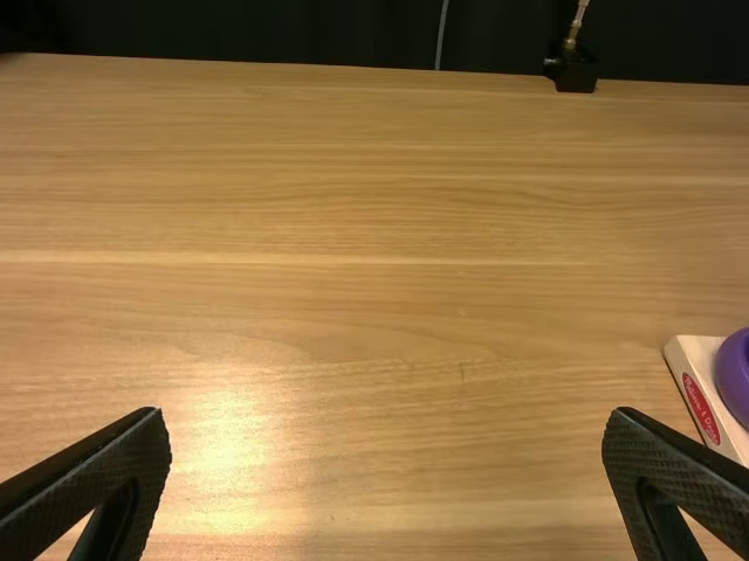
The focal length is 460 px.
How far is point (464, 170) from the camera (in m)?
0.402
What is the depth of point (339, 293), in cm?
28.6
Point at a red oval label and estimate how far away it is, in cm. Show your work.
Pixel: (700, 409)
Endpoints: (684, 373), (716, 444)
Apparent size = sqrt((716 - 684)^2 + (444 - 373)^2) = 78 px
True size ≈ 3.8 cm
Depth = focal length * true size / apparent size = 460 * 3.8 / 78 = 22.4 cm
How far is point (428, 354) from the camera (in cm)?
25.7
